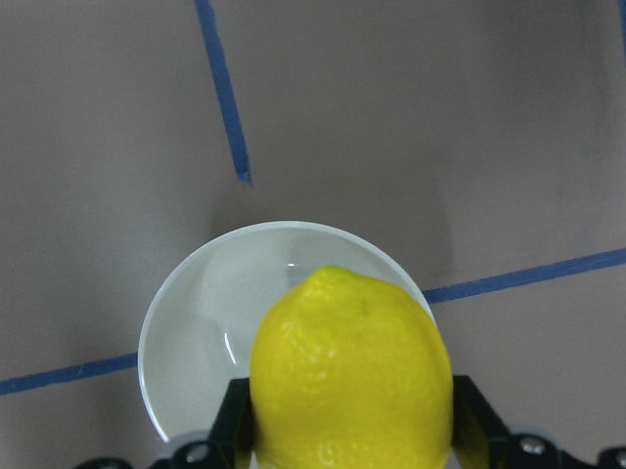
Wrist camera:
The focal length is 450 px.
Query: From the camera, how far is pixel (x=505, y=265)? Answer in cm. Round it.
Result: 29
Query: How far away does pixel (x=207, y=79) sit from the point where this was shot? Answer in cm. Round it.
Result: 27
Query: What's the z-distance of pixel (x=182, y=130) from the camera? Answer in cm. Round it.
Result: 28
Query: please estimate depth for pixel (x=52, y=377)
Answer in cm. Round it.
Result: 31
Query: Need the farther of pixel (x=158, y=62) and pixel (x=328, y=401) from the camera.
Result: pixel (x=158, y=62)
